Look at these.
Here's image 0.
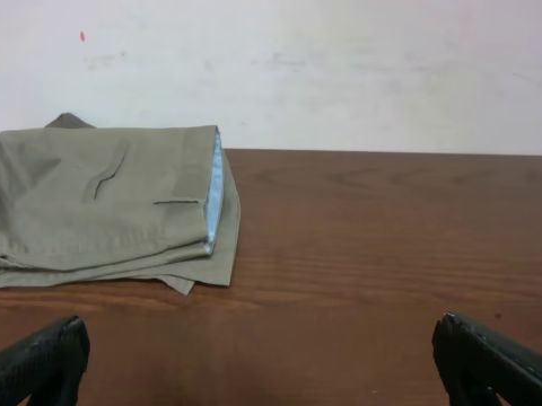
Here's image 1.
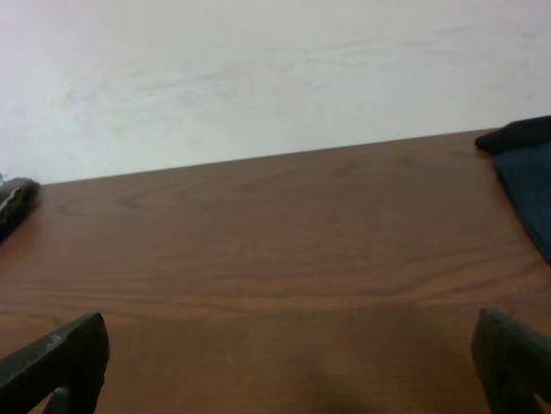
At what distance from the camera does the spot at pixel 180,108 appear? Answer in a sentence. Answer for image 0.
From the lens, the spot at pixel 180,108 is about 55.3 cm away.
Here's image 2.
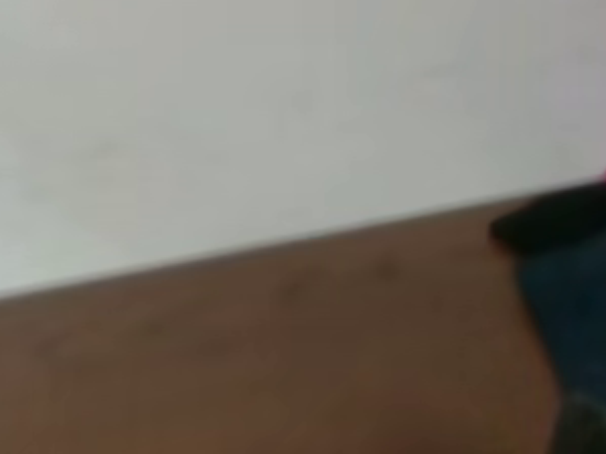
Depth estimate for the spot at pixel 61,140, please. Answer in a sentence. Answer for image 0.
Looking through the camera, the spot at pixel 61,140 is about 42.1 cm away.
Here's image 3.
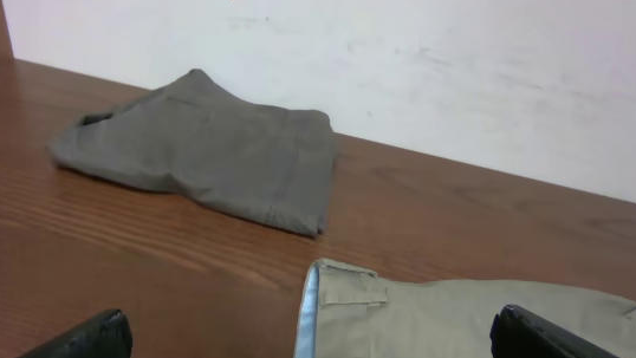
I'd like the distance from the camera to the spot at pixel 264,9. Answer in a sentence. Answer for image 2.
From where the picture was taken, the spot at pixel 264,9 is about 55.0 cm away.
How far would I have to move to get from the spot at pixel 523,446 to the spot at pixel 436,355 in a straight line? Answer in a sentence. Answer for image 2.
The real-world distance between the spot at pixel 523,446 and the spot at pixel 436,355 is approximately 9.7 cm.
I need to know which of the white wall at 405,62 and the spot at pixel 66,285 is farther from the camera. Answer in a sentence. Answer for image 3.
Between the white wall at 405,62 and the spot at pixel 66,285, the greater distance from the camera belongs to the white wall at 405,62.
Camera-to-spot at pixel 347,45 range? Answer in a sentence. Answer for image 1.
Looking through the camera, the spot at pixel 347,45 is about 50.0 cm away.
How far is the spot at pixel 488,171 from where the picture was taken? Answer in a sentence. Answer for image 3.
The range from the camera to the spot at pixel 488,171 is 60.5 cm.
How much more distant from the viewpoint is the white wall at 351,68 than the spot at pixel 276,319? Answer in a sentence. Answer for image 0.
Taking the spot at pixel 276,319 as the reference, the white wall at 351,68 is farther away by 23.8 cm.
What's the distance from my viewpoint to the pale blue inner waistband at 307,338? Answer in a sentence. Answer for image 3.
The z-distance from the camera to the pale blue inner waistband at 307,338 is 27.5 cm.
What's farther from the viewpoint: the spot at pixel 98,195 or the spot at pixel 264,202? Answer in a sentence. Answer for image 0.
When the spot at pixel 98,195 and the spot at pixel 264,202 are compared by camera distance, the farther is the spot at pixel 264,202.
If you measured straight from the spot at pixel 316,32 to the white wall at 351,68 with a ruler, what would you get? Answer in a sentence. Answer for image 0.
The distance of the spot at pixel 316,32 from the white wall at 351,68 is about 7.6 cm.
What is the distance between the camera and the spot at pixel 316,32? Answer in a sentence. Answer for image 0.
The camera is separated from the spot at pixel 316,32 by 51.8 cm.
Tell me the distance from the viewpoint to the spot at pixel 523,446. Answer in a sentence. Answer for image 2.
The distance between the lens and the spot at pixel 523,446 is 43.4 cm.
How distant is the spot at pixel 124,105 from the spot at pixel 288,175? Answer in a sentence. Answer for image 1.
A straight line from the spot at pixel 288,175 to the spot at pixel 124,105 would be 28.1 cm long.
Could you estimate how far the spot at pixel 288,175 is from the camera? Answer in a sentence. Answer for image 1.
The distance between the lens and the spot at pixel 288,175 is 54.0 cm.
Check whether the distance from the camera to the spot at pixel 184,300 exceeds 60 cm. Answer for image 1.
No.
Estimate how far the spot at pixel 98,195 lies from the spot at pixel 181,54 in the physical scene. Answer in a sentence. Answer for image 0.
A straight line from the spot at pixel 181,54 to the spot at pixel 98,195 would be 25.1 cm long.
